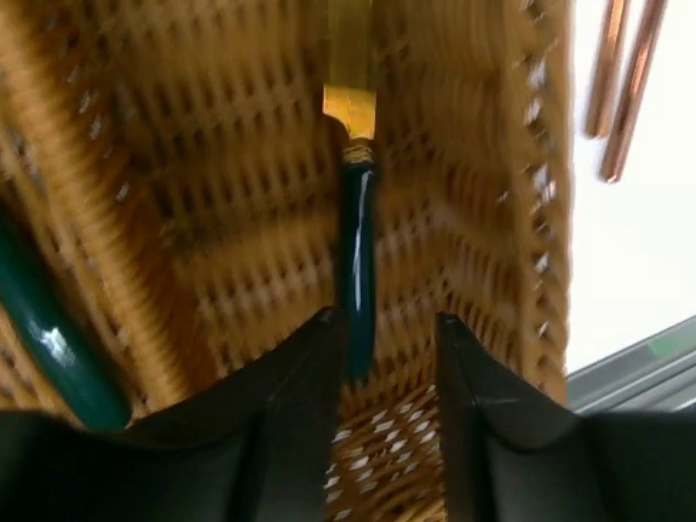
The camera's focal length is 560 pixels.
[request] If the gripper swept sideways toward the teal handle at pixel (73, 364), which of its sides, left or right, would the gripper reach last, as seen from the camera?
[reply] Left.
[request] Camera's-eye view: which sideways move, right or left, would carry the gripper clear of the teal handle?
[reply] Right.
